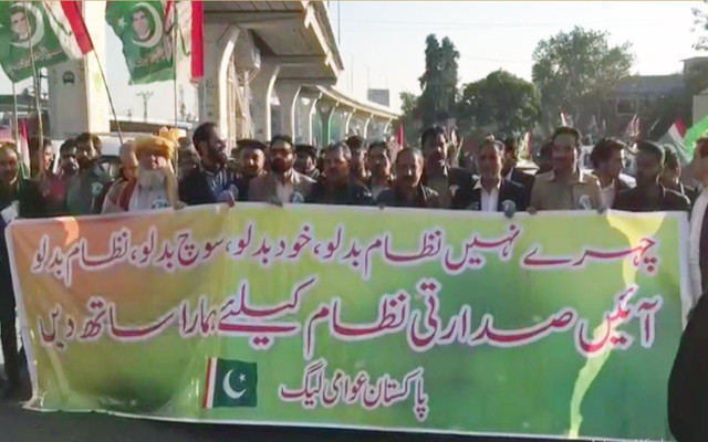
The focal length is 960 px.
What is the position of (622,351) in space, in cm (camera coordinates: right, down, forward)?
(129, 63, 462)

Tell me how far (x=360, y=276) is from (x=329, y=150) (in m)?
1.28

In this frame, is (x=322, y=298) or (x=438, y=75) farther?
(x=438, y=75)

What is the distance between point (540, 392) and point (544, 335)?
11.0 inches

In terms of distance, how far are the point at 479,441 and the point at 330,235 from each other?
130 cm

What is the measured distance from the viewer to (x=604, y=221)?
463 cm

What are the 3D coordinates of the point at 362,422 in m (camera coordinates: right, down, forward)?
(0.04, 0.99, 4.71)

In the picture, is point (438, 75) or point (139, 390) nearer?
point (139, 390)

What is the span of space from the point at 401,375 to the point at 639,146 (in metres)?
2.10

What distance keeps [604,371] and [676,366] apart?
248 centimetres

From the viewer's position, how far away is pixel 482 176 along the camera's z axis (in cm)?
554

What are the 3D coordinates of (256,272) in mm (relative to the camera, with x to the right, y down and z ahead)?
(-489, 257, 4801)

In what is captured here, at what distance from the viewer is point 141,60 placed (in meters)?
11.7

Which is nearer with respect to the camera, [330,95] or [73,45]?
[73,45]

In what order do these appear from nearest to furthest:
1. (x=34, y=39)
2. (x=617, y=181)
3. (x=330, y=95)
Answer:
(x=617, y=181) → (x=34, y=39) → (x=330, y=95)

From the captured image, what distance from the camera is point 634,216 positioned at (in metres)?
4.65

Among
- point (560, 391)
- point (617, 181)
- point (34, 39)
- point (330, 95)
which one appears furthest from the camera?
point (330, 95)

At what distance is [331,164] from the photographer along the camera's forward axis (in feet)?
18.8

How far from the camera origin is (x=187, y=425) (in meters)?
5.25

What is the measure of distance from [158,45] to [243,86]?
92.6ft

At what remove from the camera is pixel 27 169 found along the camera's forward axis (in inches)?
334

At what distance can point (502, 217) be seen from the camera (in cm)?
470

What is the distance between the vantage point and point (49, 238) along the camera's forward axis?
17.1ft
